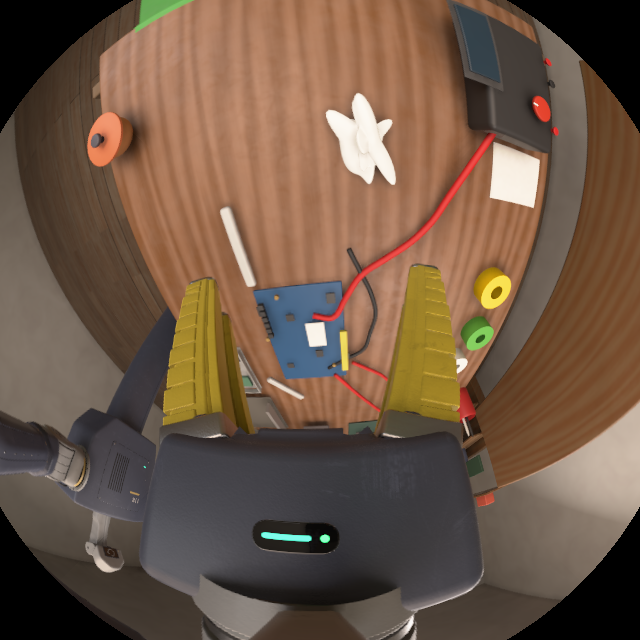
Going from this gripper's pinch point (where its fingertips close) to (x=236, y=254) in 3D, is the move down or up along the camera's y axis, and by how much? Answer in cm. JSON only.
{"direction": "up", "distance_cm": 12.8}

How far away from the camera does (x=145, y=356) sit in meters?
0.645

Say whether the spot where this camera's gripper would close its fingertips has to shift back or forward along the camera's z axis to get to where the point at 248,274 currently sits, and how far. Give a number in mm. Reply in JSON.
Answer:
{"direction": "forward", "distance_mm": 342}

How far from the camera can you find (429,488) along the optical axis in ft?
0.122

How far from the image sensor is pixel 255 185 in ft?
1.224

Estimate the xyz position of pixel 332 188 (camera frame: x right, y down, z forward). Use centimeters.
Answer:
(2.4, -25.6, 38.3)

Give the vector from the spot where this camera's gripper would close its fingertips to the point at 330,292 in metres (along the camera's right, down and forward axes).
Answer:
(0.030, -0.050, 0.391)

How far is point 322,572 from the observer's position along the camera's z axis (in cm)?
2.5

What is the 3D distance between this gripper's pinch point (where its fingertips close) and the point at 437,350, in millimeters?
91

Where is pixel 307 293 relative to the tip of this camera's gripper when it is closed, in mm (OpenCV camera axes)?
(-25, -48, 392)

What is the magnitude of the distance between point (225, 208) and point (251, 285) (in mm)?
191

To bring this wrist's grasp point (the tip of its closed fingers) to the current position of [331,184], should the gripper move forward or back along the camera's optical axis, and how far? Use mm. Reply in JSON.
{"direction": "forward", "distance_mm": 232}

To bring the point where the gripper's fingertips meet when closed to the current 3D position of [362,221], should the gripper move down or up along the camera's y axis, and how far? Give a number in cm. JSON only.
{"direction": "up", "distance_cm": 18.8}

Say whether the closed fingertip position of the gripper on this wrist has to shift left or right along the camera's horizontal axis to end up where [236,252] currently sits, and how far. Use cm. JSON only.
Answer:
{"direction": "left", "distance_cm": 17.8}

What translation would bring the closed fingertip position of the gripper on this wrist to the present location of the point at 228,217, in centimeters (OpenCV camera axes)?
(-18.2, -19.3, 25.1)

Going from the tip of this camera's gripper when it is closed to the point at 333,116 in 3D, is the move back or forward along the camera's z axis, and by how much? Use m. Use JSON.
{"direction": "forward", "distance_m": 0.130}

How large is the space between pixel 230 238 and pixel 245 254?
51 mm

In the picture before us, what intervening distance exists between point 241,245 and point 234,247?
0.016 metres

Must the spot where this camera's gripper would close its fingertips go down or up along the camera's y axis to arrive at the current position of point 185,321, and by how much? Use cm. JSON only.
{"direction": "down", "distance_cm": 1.7}

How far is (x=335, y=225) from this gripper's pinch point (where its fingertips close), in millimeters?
342
